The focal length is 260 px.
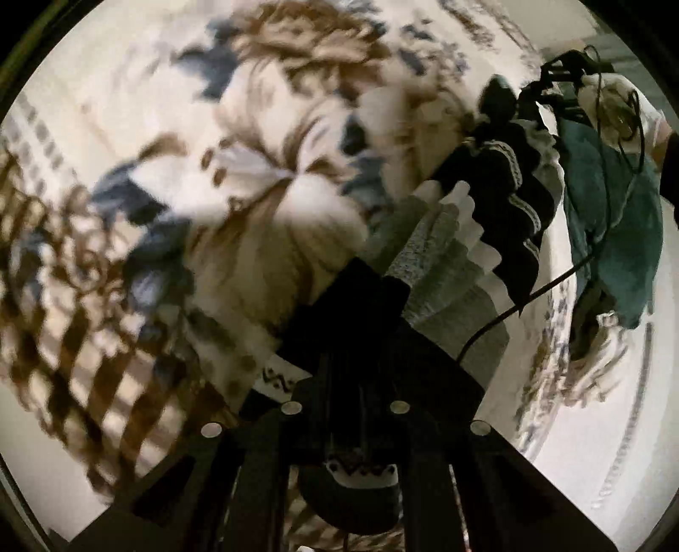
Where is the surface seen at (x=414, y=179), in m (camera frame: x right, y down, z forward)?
(0.059, -0.090, 0.197)

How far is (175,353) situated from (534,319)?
1.551 ft

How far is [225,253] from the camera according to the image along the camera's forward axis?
135mm

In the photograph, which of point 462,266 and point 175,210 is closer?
point 175,210

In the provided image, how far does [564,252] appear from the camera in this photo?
41.8 centimetres

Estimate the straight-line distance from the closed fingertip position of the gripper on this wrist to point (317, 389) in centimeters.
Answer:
4.4

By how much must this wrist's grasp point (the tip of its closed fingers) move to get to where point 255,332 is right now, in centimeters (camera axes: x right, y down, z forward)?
(-5.1, -1.0, 1.5)

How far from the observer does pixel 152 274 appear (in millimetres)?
111

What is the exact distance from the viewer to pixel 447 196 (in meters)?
0.20

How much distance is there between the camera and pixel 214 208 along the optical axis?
0.13 meters

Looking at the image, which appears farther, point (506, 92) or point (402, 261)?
point (506, 92)

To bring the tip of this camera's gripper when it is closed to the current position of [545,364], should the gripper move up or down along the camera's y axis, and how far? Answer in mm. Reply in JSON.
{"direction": "down", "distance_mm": 124}

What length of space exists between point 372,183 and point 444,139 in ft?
0.36

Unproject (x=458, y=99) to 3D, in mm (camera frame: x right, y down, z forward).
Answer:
(132, -215, 218)

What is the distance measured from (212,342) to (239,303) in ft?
0.09

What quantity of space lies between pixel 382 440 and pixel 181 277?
4.83 inches

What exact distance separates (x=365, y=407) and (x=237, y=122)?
16.0 cm

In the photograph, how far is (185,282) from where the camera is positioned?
12.3cm

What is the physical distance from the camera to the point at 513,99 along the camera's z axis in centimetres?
25.8

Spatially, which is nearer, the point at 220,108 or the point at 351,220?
the point at 220,108

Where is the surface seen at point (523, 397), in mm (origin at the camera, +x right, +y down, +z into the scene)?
(328, 197, 365)

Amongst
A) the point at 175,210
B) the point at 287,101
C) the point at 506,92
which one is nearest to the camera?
the point at 175,210

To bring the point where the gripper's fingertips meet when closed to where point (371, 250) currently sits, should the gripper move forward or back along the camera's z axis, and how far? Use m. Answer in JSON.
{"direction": "forward", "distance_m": 0.050}

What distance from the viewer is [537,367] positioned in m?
0.39

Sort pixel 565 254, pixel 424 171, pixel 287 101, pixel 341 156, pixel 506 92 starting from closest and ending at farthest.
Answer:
pixel 287 101
pixel 341 156
pixel 424 171
pixel 506 92
pixel 565 254

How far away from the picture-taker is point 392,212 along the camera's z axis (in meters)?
0.19

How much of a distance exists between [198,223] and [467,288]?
0.699ft
